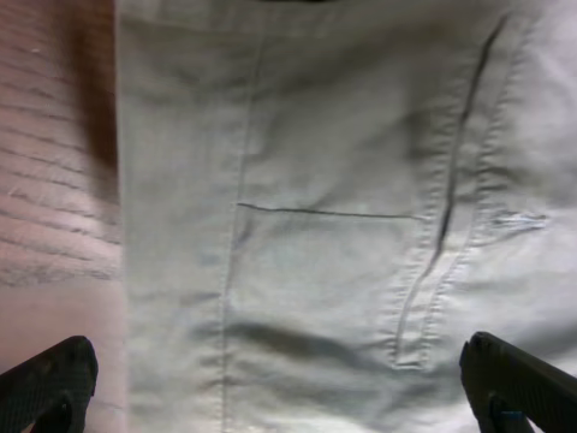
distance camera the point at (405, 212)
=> 6.1 inches.
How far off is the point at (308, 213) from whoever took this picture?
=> 5.8 inches.
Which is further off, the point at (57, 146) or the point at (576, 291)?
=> The point at (576, 291).
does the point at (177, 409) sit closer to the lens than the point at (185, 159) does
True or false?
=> False.
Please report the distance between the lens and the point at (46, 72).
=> 4.4 inches.
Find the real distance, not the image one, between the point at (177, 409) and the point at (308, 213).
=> 4.2 inches.
